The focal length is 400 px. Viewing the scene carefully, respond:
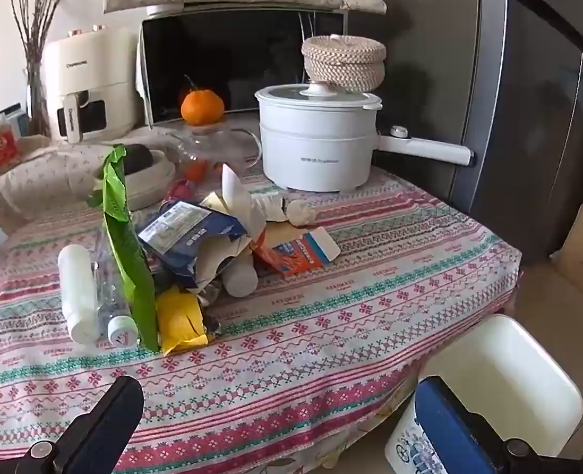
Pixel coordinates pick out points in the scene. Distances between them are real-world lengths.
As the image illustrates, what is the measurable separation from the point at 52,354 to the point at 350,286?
0.38 m

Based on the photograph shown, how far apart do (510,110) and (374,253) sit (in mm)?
462

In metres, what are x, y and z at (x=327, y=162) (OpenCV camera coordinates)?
(0.063, -0.131, 0.564)

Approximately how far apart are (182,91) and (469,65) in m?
0.61

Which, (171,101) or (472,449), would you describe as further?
(171,101)

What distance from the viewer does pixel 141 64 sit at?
0.57 m

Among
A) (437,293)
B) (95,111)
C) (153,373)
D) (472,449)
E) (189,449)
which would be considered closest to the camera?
(472,449)

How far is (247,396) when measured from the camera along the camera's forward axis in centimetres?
27.1

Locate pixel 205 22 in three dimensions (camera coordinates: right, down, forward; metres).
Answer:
(-0.170, -0.457, 0.565)

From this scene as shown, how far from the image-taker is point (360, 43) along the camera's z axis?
57.1 centimetres

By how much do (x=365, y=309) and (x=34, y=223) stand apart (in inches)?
25.89

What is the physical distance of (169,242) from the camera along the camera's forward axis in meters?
0.38

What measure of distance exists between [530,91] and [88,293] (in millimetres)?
887

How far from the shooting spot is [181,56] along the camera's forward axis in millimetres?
588

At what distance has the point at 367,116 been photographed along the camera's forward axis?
54.3 cm

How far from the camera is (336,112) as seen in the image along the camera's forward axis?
0.51 metres

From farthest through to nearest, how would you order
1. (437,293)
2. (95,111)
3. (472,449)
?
(95,111)
(437,293)
(472,449)

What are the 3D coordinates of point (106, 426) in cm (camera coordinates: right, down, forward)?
(-4.9, 4.8, 6.5)

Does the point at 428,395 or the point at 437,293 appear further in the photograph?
the point at 437,293

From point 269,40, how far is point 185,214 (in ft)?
1.55

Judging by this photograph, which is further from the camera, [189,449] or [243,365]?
[243,365]

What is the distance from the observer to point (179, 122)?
71.8 centimetres

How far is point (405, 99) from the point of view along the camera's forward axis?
784 millimetres
